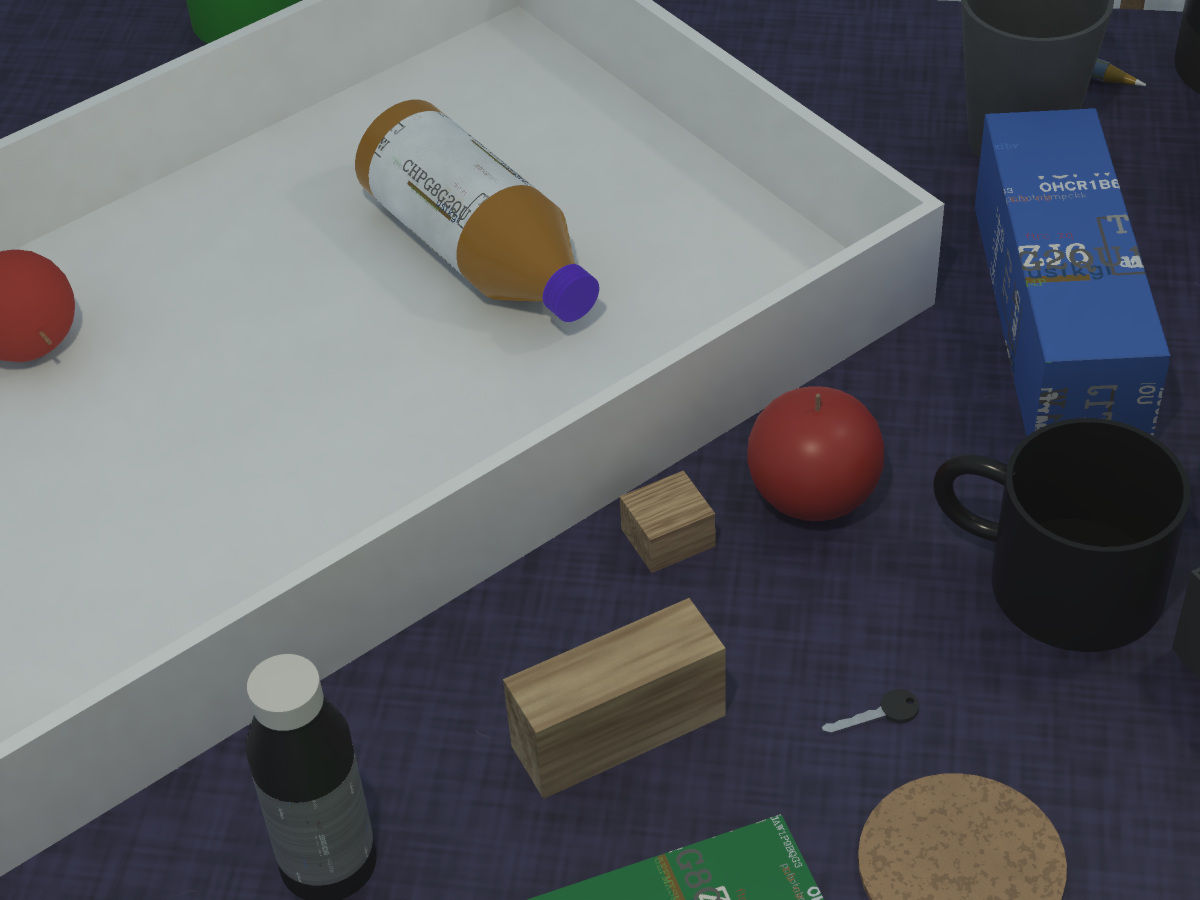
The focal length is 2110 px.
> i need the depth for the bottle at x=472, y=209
1189 millimetres
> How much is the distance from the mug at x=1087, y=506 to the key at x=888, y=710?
162 millimetres
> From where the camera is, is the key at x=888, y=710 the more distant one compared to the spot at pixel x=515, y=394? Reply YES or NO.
NO
